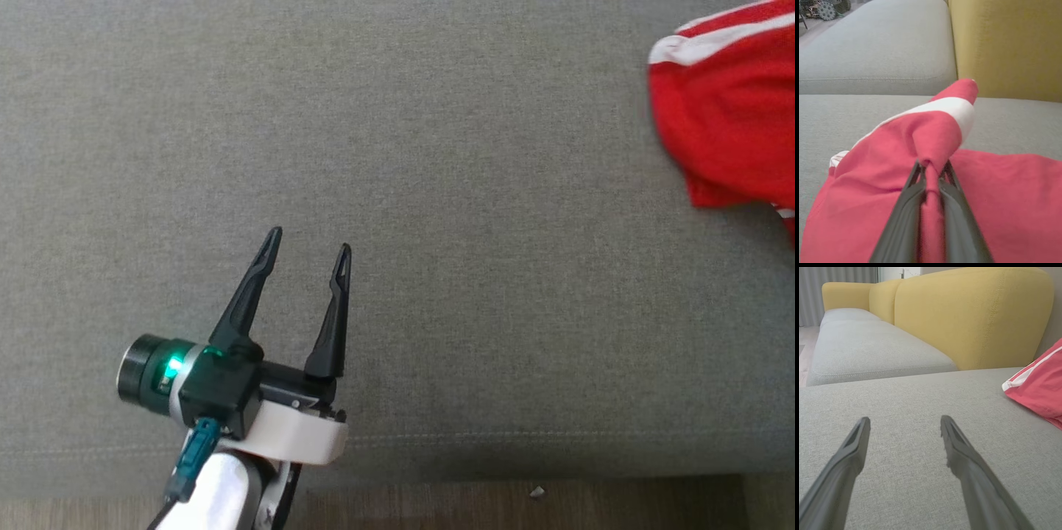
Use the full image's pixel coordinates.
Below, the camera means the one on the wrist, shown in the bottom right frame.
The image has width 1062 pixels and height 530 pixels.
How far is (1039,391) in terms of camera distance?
13.61 inches

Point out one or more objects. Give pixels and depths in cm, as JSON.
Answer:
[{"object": "yellow backrest", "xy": [970, 314], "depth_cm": 70.4}]

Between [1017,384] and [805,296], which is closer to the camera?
[1017,384]

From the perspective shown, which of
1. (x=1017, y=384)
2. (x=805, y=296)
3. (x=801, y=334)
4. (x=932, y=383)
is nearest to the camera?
(x=1017, y=384)

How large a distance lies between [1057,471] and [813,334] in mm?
3074

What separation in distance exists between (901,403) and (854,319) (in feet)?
4.71

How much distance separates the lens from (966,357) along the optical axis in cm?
75.7

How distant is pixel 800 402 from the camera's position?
0.30 meters

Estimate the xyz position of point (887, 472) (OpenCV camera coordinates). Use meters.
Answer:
(-0.049, 0.086, 0.199)

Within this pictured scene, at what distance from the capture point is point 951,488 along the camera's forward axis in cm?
19.6

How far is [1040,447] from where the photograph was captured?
273 mm

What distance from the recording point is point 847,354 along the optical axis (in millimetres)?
622

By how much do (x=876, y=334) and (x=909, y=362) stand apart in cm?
39.1

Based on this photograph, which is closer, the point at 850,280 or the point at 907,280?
the point at 907,280

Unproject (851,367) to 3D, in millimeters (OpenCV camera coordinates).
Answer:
(-258, -101, 562)

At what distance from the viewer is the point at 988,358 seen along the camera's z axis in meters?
0.72

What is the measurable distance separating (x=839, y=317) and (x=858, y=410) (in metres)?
1.61

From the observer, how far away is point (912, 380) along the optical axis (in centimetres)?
43.4
